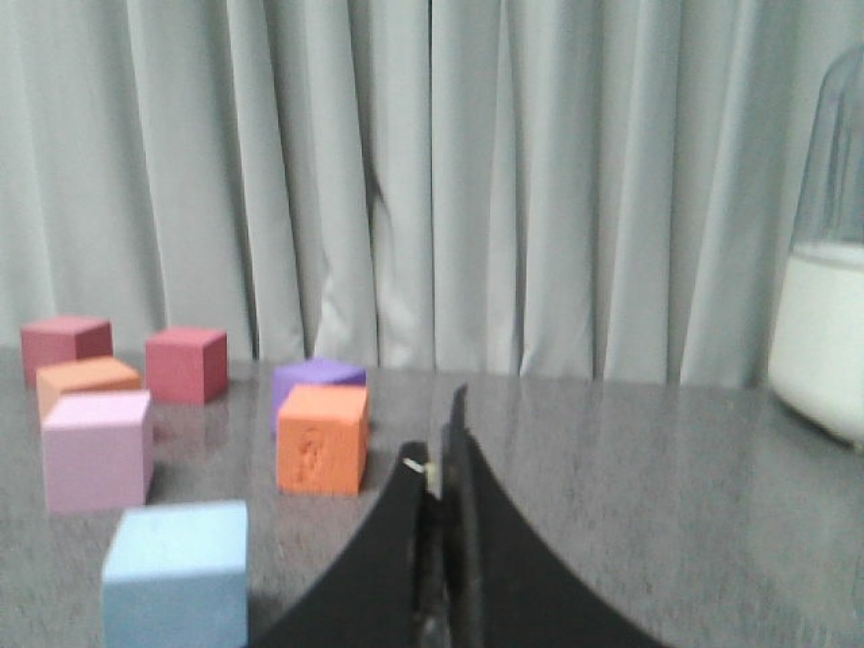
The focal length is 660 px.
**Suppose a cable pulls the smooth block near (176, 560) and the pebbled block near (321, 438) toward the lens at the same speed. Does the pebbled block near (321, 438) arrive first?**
no

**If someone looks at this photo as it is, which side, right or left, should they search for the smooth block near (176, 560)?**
left

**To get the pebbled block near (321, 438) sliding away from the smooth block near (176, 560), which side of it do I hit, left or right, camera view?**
left

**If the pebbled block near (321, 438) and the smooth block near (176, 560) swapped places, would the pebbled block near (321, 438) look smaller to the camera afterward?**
no

